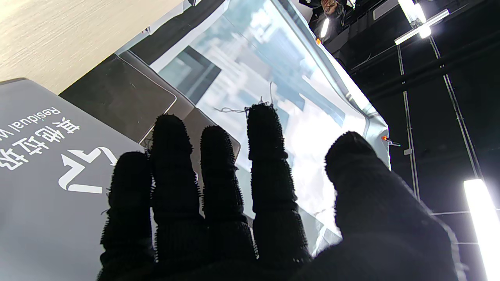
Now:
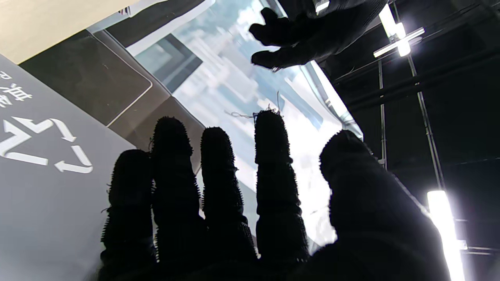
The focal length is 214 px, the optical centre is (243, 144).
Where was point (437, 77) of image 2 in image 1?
[464, 57]
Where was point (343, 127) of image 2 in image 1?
[364, 121]
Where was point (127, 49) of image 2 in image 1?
[151, 66]
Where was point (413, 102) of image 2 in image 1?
[440, 85]
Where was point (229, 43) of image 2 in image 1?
[245, 47]
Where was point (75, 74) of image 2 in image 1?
[107, 96]
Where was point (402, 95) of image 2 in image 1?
[426, 79]
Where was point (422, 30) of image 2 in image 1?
[446, 12]
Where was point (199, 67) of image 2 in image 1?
[218, 76]
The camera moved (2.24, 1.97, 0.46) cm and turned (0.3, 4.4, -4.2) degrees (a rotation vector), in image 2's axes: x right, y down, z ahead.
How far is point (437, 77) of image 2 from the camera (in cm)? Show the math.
Match in image 1: (464, 57)
Lens distortion: too large to triangulate
Depth ≈ 251.2 cm
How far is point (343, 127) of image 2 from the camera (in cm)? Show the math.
Match in image 1: (364, 121)
Lens distortion: small
Without the rotation = (364, 121) rotated by (-0.3, -4.4, 4.2) degrees = (344, 131)
Disparity in y = 131 - 127 = 4 px, too small to triangulate
Depth ≈ 120.7 cm
